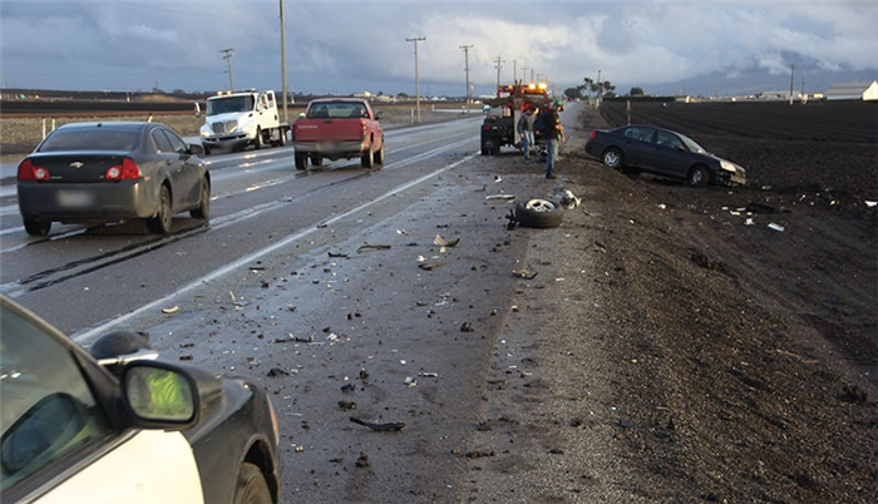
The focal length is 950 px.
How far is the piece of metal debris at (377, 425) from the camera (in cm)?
573.0
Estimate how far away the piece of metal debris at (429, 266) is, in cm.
1097.7
